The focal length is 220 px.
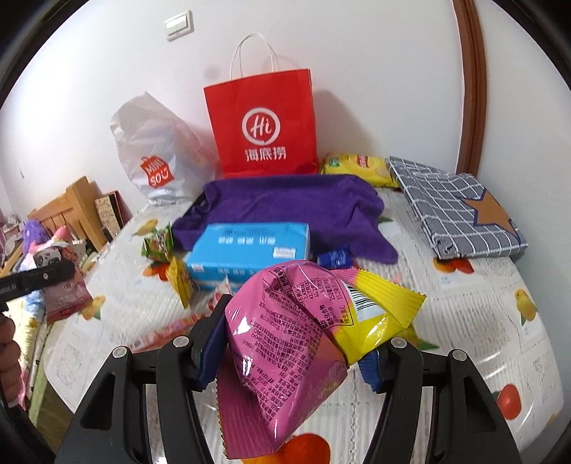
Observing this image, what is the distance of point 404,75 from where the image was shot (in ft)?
1.264

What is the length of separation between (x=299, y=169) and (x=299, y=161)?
0.68 inches

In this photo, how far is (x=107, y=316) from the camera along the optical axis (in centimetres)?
26.1

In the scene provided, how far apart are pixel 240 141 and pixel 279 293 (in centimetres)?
45.0

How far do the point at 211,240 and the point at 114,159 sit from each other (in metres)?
0.737

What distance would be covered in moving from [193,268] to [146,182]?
0.395 metres

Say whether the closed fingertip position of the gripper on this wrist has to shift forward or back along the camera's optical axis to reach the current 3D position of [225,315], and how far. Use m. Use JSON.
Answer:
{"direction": "back", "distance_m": 0.039}

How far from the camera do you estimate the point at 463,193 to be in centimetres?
39.8

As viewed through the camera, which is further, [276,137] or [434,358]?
[276,137]

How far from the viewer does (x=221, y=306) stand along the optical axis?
9.5cm

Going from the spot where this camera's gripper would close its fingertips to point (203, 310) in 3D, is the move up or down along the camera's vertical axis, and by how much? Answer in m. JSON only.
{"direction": "down", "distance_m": 0.055}

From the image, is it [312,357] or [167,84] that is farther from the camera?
[167,84]

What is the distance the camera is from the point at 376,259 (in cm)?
30.5

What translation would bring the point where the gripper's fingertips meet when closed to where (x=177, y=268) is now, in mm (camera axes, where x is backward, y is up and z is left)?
(-129, 3, 146)

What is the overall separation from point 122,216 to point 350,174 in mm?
922

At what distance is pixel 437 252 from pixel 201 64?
0.694 m

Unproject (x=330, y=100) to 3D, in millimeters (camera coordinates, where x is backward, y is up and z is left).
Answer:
(-468, 362, -105)

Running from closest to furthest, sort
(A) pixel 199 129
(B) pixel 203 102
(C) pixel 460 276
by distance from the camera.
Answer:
(C) pixel 460 276 < (B) pixel 203 102 < (A) pixel 199 129

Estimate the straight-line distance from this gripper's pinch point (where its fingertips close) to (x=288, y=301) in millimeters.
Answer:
46

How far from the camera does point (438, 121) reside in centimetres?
44.2

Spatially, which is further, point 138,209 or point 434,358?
point 138,209

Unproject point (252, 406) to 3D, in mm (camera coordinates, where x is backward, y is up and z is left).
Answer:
(-63, -60, 13)

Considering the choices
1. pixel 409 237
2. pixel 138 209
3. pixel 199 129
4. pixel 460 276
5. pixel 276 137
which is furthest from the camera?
pixel 138 209

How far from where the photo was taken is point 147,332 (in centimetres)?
24.0

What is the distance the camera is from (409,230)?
1.147ft

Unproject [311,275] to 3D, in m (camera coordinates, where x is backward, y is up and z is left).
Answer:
(-0.093, -0.014, -0.009)

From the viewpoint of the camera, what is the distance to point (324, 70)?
0.418 metres
